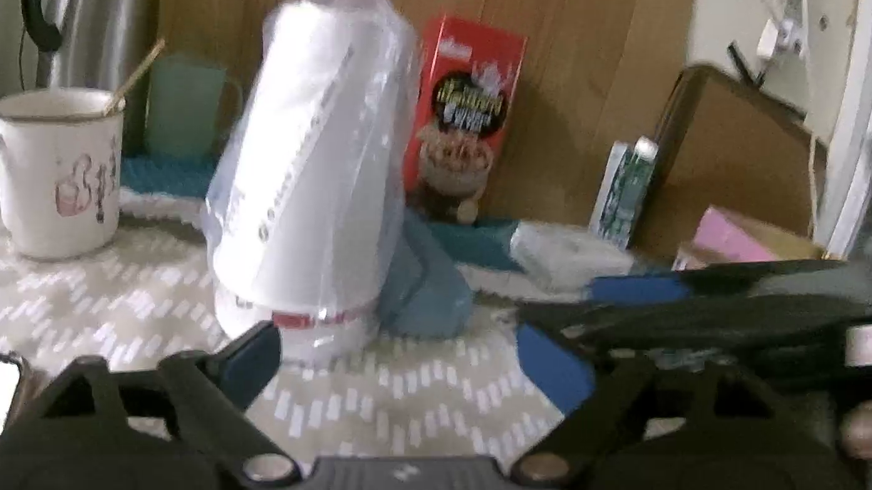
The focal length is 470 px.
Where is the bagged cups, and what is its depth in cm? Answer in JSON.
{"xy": [319, 178], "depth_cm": 17.4}
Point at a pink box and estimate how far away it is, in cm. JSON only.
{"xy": [733, 240], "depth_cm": 39.5}
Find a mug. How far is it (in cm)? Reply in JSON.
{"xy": [56, 178], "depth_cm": 18.8}
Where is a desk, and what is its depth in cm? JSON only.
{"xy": [80, 290], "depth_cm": 18.9}
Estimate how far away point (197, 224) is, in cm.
28.6
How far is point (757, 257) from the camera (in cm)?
35.4
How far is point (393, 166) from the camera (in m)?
0.195
